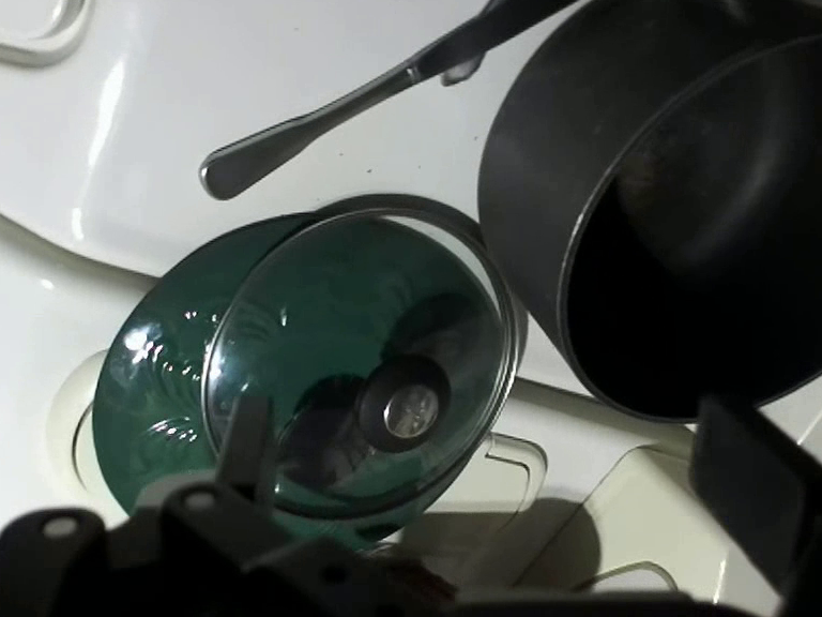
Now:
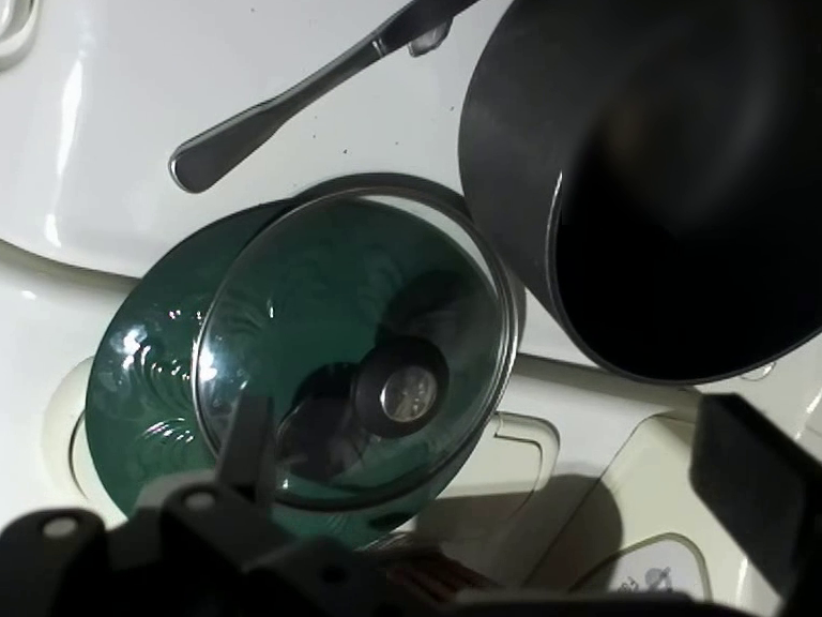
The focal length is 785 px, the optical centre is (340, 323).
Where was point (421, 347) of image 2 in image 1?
[426, 367]
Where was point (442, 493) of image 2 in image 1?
[429, 508]
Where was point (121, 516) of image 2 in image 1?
[122, 515]
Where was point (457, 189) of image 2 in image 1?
[474, 216]
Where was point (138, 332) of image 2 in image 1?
[153, 330]
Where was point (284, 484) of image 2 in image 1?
[276, 489]
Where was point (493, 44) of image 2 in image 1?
[523, 81]
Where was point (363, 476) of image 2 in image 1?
[356, 486]
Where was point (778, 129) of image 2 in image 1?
[785, 184]
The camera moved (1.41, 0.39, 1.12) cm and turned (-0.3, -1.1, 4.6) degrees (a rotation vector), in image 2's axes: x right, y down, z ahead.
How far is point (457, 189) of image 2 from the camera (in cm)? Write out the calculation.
In image 1: (474, 216)
Lens distortion: small
With the camera's turn undone = (474, 216) rotated by (0.3, 1.1, -4.6) degrees = (480, 200)
Shift in x = 480 - 457 = 23 px
Pixels from centre = 480 - 340 = 140 px
Depth = (focal length * move right - pixels from centre * move ahead) / shift = (785 * 1.41 - 140 * 1.12) / 23 = (1106.85 - 156.8) / 23 = 950.05 / 23 = 41.3 cm
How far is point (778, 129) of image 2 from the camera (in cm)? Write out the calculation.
In image 1: (785, 184)
Lens distortion: small
With the camera's turn undone = (785, 184) rotated by (0.3, 1.1, -4.6) degrees = (793, 142)
Shift in x = 793 - 778 = 15 px
Pixels from centre = 793 - 340 = 453 px
Depth = (focal length * move right - pixels from centre * move ahead) / shift = (785 * 1.41 - 453 * 1.12) / 15 = (1106.85 - 507.36) / 15 = 599.49 / 15 = 40.0 cm
